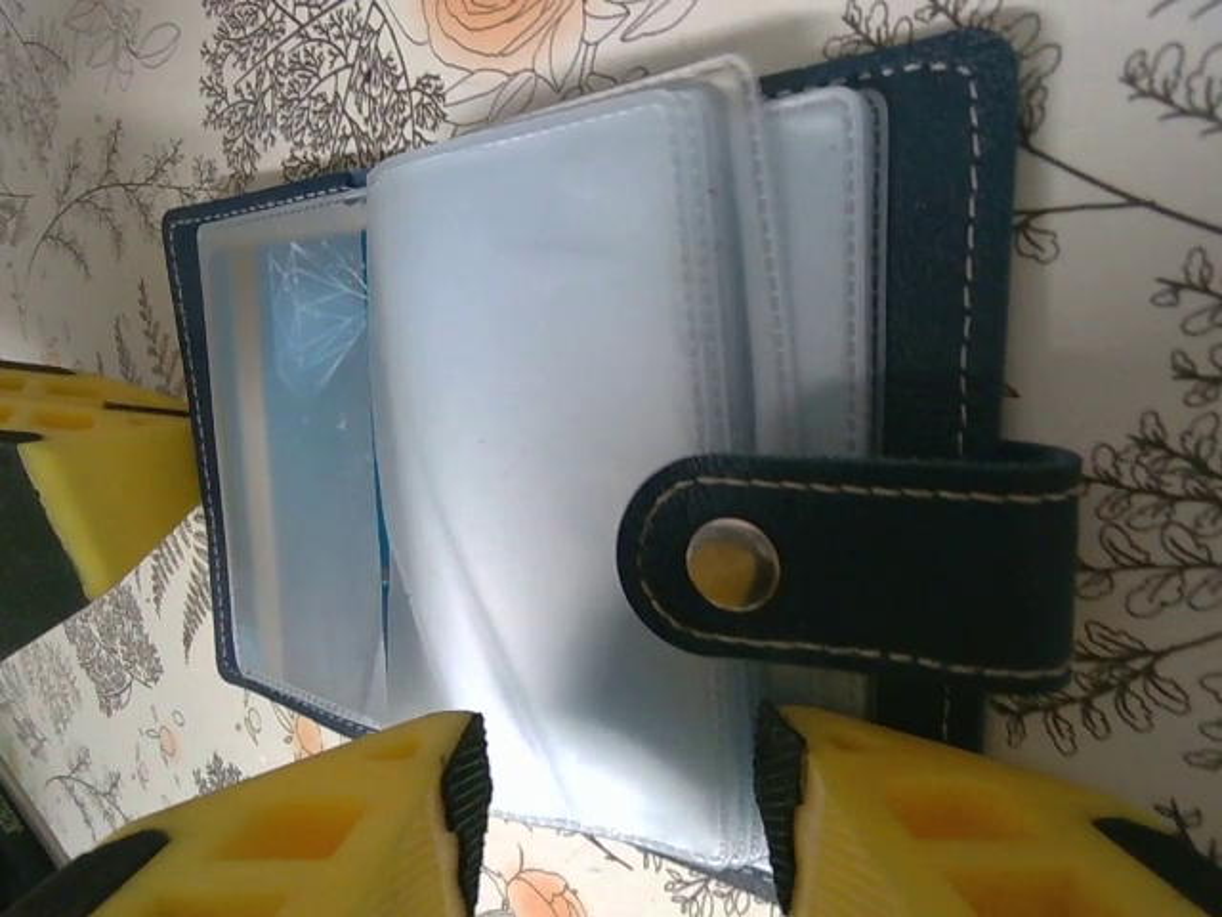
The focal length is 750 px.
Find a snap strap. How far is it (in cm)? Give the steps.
Position in the image: (860, 574)
Endpoints: (617, 547), (1074, 569)
Size in pixels = √((1074 − 617)² + (569 − 547)²) = 458 px
True size ≈ 4.5 cm
Depth = focal length × true size / size in pixels = 750 × 4.5 / 458 = 7.4 cm
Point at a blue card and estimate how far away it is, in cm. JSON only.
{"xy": [316, 363], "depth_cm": 13.1}
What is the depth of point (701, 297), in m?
0.083
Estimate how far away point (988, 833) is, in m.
0.067
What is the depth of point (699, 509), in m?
0.079
